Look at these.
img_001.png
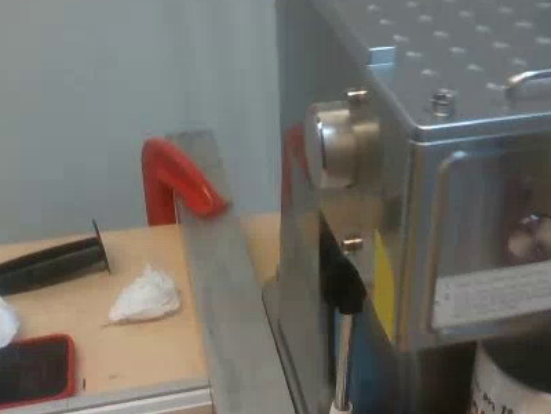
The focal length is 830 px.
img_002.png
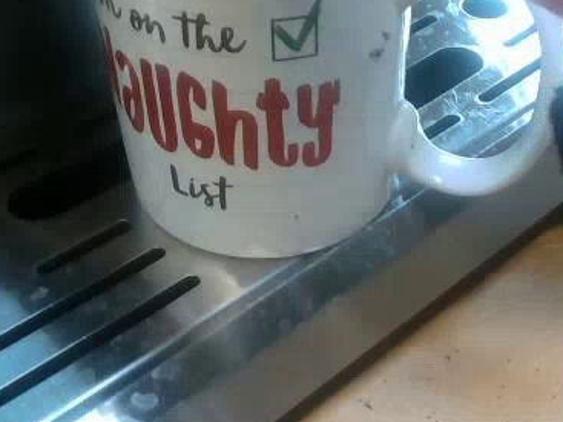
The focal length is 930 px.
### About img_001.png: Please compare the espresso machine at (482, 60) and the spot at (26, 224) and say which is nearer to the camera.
The espresso machine at (482, 60)

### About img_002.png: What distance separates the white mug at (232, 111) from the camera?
Approx. 23.1 cm

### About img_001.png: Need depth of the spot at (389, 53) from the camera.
Approx. 32.5 cm

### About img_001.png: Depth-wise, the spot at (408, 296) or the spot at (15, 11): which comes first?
The spot at (408, 296)

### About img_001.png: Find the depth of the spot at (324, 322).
Approx. 46.4 cm

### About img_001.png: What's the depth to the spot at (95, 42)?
Approx. 101.0 cm

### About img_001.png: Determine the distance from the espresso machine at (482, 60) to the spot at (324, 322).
Approx. 19.3 cm

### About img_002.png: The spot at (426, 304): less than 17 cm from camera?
No

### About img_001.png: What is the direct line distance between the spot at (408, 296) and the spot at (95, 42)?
Approx. 77.7 cm

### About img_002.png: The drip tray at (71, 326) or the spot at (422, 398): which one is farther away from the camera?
The spot at (422, 398)

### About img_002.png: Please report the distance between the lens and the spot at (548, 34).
Approx. 23.6 cm

